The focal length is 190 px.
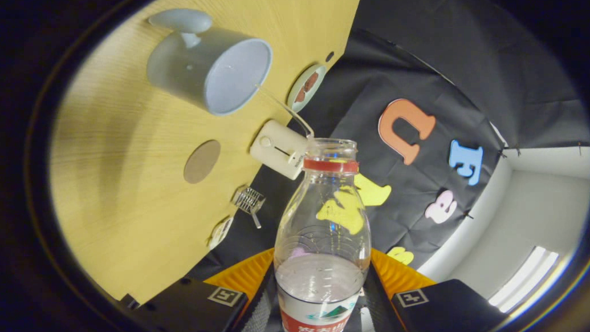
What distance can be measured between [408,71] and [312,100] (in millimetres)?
546

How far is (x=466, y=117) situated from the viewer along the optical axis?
2.336 ft

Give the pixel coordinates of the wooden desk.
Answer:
(122, 192)

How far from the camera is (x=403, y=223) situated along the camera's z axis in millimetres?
916

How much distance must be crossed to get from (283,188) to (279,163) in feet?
1.317

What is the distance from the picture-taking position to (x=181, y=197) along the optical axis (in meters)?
0.332

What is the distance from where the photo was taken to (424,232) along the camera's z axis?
3.030 ft

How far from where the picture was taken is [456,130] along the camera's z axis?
0.768 metres

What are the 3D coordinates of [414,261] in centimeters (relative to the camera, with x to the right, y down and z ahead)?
(85.0, 80.0, 98.2)

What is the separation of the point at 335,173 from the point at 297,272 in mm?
68

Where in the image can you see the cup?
(210, 67)

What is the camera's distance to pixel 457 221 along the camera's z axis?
35.27 inches

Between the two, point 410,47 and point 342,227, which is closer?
point 342,227

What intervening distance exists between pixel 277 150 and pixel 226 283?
1.404 ft

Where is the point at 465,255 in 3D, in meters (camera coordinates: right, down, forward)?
(1.631, 1.000, 1.022)

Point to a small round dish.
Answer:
(305,86)

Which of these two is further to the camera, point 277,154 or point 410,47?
point 410,47

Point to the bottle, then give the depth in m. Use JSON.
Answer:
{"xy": [321, 238], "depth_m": 0.090}

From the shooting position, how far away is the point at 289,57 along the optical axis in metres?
0.371

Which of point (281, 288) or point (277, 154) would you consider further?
point (277, 154)

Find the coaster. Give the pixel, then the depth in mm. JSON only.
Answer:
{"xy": [202, 161], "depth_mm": 340}

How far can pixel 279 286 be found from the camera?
95mm
